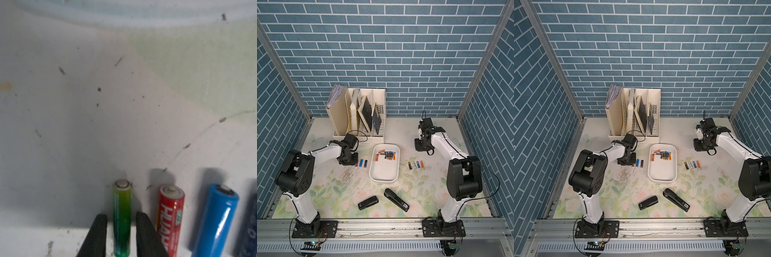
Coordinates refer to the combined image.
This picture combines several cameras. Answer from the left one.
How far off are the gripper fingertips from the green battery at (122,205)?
1.4 cm
